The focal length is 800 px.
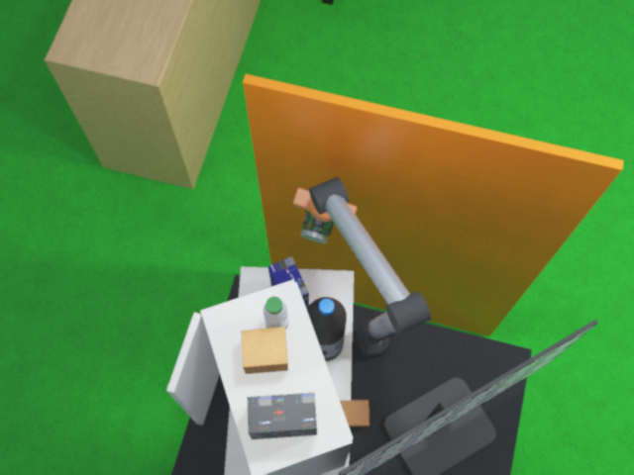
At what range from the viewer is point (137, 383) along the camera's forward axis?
2.65m

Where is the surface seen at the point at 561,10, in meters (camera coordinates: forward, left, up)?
(3.207, -0.976, 0.909)

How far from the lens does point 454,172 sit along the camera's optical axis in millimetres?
1726

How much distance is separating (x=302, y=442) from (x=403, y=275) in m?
1.03

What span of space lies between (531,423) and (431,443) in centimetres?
90.8

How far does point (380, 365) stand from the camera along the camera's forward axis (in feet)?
6.23

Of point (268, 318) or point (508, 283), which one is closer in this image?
point (268, 318)

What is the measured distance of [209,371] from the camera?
5.762 feet

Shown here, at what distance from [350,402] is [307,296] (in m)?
0.26

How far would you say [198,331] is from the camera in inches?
60.71

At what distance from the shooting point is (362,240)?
4.959 ft

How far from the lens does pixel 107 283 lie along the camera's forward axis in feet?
9.13

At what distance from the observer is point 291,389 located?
1473 mm

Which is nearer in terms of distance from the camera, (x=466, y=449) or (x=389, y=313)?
(x=389, y=313)

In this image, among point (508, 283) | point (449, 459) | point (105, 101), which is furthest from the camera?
point (105, 101)

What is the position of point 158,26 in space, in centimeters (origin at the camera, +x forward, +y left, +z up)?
(234.3, 46.4, 61.8)

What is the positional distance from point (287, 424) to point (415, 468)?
549 millimetres
